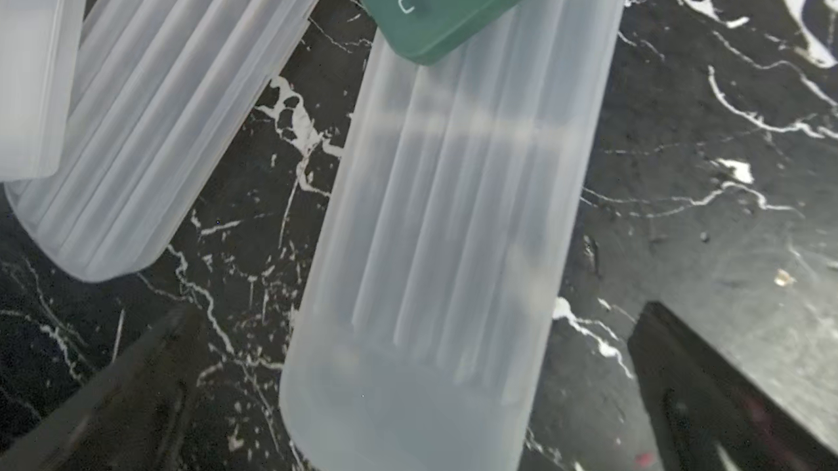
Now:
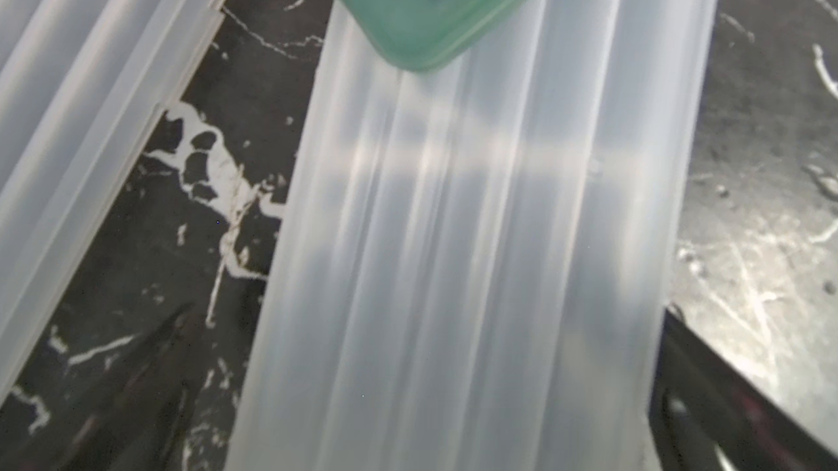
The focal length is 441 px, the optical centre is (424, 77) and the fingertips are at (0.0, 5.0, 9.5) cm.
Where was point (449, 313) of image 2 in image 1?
[439, 225]
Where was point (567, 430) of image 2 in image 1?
[508, 307]
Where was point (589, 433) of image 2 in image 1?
[521, 311]
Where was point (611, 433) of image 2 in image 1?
[535, 311]
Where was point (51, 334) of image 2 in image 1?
[192, 215]
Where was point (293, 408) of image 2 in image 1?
[338, 275]
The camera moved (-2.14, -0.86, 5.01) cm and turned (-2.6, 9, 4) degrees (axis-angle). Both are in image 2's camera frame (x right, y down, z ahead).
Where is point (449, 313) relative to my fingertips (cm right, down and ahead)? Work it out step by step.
In image 1: (439, 225)
Lens distortion: small
With the camera's turn undone = (439, 225) rotated by (2.6, -9, -4) degrees = (379, 205)
Shift in y = 205 - 313 = -108 px
Pixels from centre = 205 - 77 = 128 px
Depth = (focal length · move down - pixels from centre · move ahead) / shift = (441 · (-0.86) - 128 · 5.01) / (-108) = (-379.26 - 641.28) / (-108) = -1020.54 / (-108) = 9.4 cm
Right of the camera ≈ 0.6 cm
Down from the camera ≈ 4.7 cm
From the fingertips = (right, down, depth) - fingertips = (0.6, 4.7, 9.4) - (0.0, 5.0, 9.5) = (0.6, -0.3, -0.1) cm
Would the fingertips close on that exact spot? yes
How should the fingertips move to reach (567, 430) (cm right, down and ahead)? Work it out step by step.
In image 1: (508, 307)
Lens distortion: small
With the camera's turn undone = (508, 307) rotated by (2.6, -9, -4) degrees = (451, 274)
Shift in y = 274 - 430 = -156 px
Pixels from centre = 274 - 77 = 197 px
Depth = (focal length · move down - pixels from centre · move ahead) / shift = (441 · (-0.86) - 197 · 5.01) / (-156) = (-379.26 - 986.97) / (-156) = -1366.23 / (-156) = 8.8 cm
Right of the camera ≈ 2.9 cm
Down from the camera ≈ 6.6 cm
From the fingertips = (right, down, depth) - fingertips = (2.9, 6.6, 8.8) - (0.0, 5.0, 9.5) = (2.9, 1.6, -0.7) cm
Would the fingertips close on that exact spot? maybe
